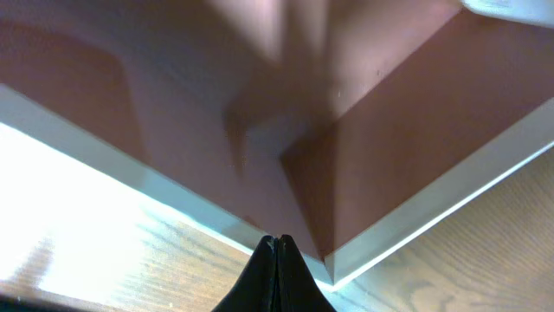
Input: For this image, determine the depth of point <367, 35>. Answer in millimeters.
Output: I'd say 153 mm.
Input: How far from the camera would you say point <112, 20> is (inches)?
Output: About 5.0 in.
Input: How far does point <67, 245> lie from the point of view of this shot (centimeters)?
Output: It's roughly 20.0 cm from the lens.
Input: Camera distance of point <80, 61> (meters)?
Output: The depth is 0.098 m.
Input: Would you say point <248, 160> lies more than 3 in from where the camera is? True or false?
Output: true
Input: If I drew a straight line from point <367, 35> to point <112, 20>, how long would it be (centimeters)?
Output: Somewhere around 12.7 cm.
